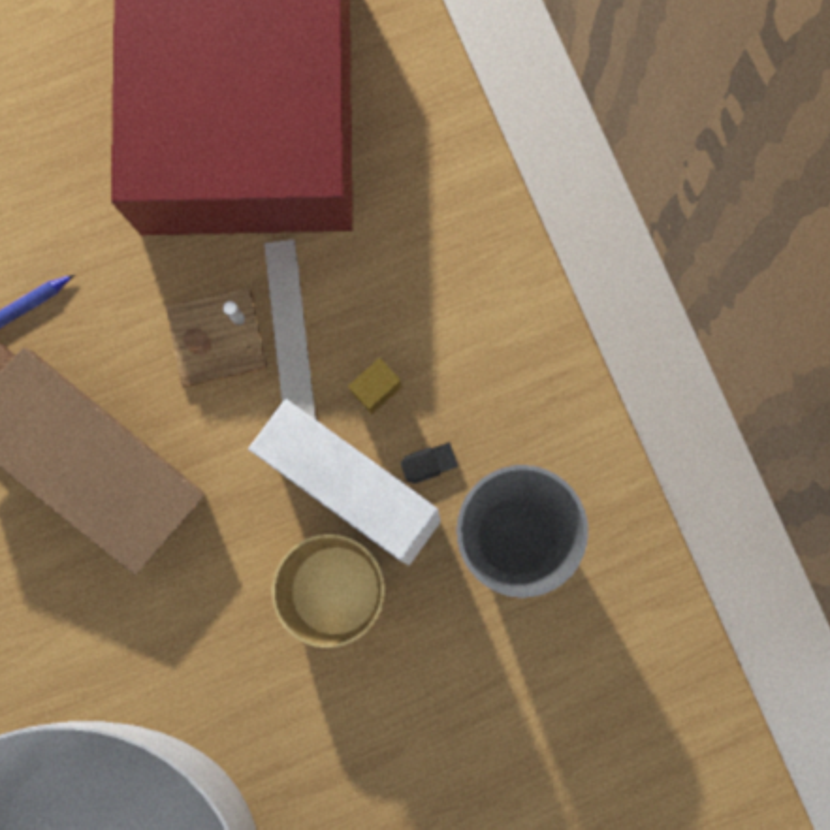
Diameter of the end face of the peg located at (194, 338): 16 mm
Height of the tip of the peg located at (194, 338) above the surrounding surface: 21 mm
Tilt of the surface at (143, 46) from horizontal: 0°
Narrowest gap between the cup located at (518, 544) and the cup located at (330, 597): 57 mm
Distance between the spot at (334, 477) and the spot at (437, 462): 147 mm
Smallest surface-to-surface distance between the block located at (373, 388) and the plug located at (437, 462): 39 mm
